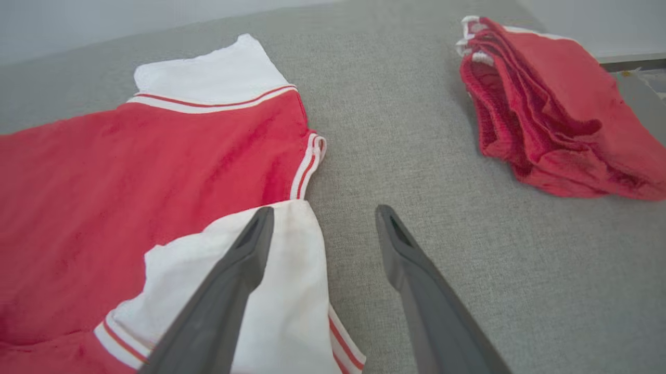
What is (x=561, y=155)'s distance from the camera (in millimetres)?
162

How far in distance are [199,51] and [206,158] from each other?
0.528 feet

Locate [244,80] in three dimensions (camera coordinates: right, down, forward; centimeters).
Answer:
(-8.6, -12.2, 24.8)

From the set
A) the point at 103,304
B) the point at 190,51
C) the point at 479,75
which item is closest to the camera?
the point at 103,304

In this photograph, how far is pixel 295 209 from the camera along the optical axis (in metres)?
0.167

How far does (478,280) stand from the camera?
0.563 feet

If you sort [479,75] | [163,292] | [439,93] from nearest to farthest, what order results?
[163,292]
[479,75]
[439,93]

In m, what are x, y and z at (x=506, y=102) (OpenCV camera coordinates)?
(0.129, -0.077, 0.187)

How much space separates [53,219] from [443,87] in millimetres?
354

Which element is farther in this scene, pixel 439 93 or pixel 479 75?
pixel 439 93

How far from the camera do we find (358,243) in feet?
0.598

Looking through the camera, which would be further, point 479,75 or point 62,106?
point 62,106

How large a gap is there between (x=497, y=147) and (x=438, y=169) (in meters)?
0.044

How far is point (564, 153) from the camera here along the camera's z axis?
0.526ft

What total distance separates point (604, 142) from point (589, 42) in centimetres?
75.4

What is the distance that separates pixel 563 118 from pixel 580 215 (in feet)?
0.271

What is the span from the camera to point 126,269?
0.182 m

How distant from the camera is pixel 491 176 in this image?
0.200 metres

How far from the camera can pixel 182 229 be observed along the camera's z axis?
18.6cm

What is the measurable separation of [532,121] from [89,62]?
457mm

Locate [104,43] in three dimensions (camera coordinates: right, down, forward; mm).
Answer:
(-293, -209, 312)

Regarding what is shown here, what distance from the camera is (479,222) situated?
0.186m

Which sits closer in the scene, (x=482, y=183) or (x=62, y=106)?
(x=482, y=183)
